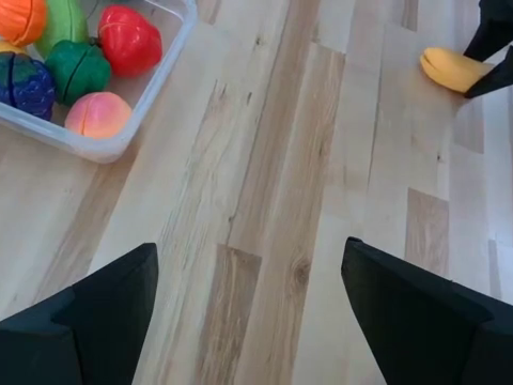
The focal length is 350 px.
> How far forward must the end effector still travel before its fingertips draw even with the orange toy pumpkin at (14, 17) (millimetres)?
Approximately 191 millimetres.
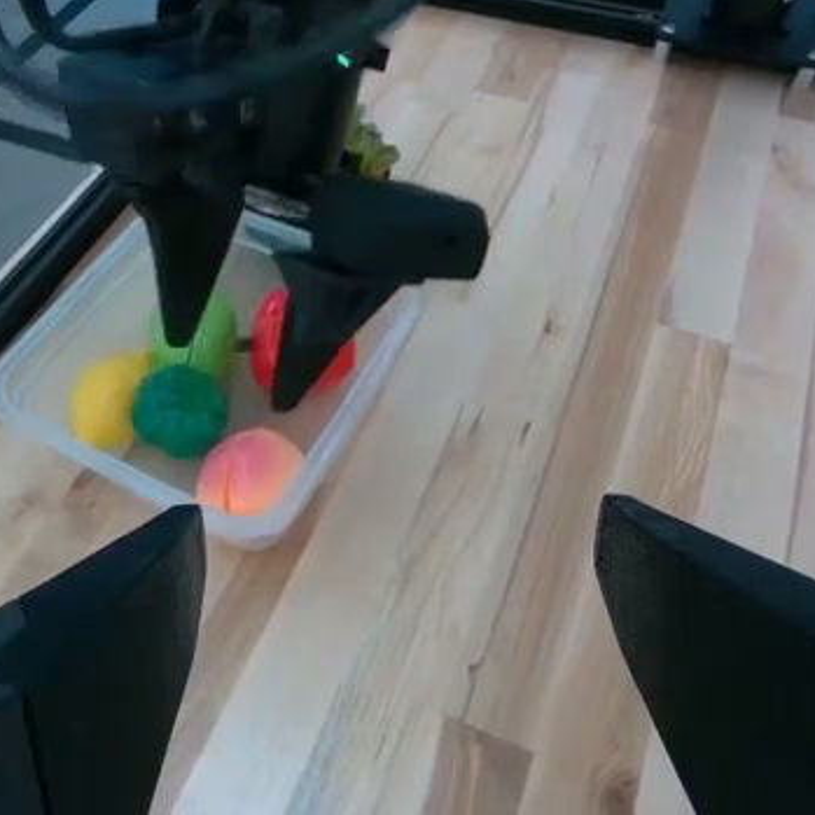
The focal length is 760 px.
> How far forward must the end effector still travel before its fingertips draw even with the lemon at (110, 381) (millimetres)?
Approximately 278 millimetres.
